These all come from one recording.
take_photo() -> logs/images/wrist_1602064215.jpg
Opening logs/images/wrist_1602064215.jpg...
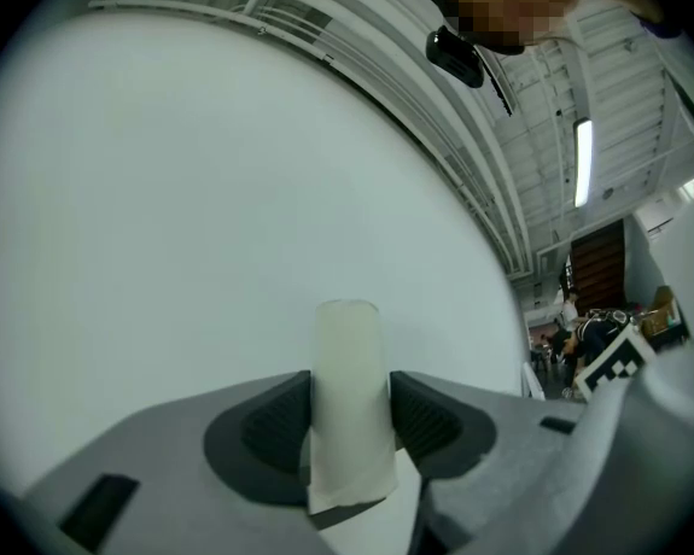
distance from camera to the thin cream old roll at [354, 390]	10 cm.
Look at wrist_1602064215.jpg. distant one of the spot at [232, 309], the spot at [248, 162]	The spot at [248, 162].
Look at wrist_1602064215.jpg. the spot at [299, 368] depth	21 cm.
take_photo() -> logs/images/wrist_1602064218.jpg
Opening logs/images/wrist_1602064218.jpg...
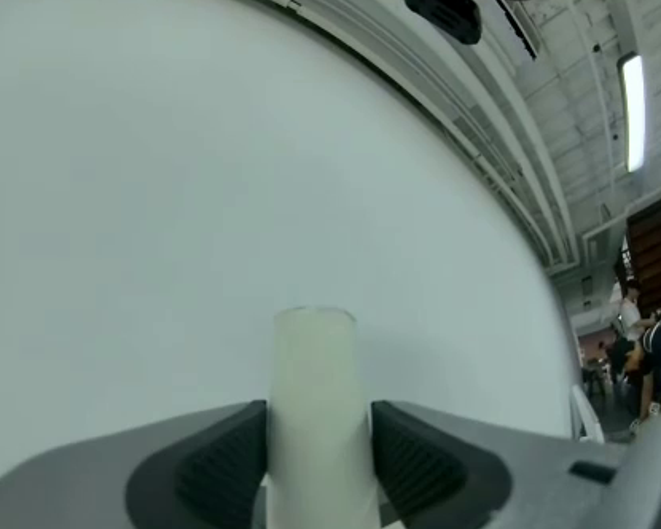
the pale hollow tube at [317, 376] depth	11 cm.
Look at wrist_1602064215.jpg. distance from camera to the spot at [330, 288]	27 cm.
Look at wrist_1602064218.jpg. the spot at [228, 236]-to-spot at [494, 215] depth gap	105 cm.
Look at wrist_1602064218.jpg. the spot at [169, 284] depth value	20 cm.
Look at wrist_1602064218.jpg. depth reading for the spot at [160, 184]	23 cm.
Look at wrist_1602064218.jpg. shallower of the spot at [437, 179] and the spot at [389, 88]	The spot at [437, 179].
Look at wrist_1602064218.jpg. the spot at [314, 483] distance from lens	8 cm.
